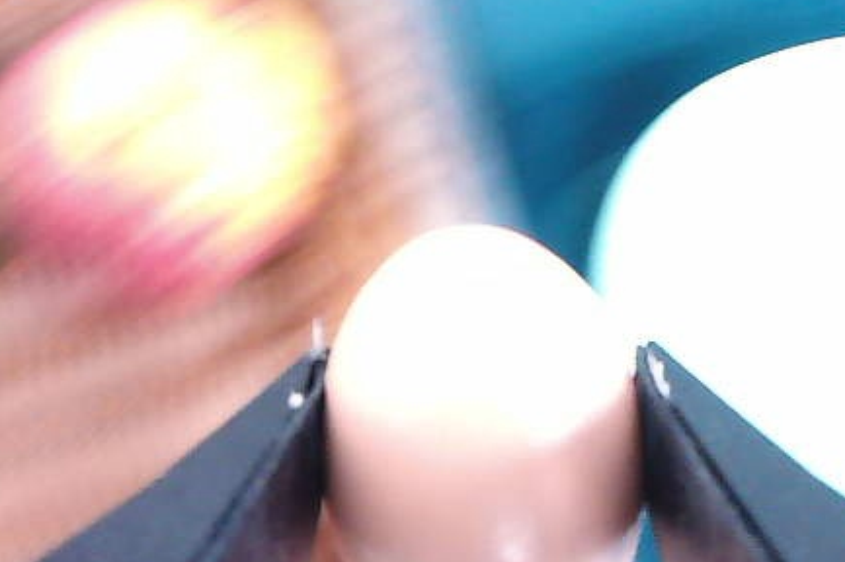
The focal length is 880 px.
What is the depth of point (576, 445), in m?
0.103
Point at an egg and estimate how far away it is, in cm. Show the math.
Position in the image: (486, 424)
Edge pixels: (326, 427), (637, 427)
Size in pixels = 637 - 326 = 311 px
Real size ≈ 3.8 cm
Distance = focal length * real size / size in pixels = 880 * 3.8 / 311 = 10.8 cm
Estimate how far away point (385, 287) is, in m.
0.113
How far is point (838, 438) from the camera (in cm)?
27.2
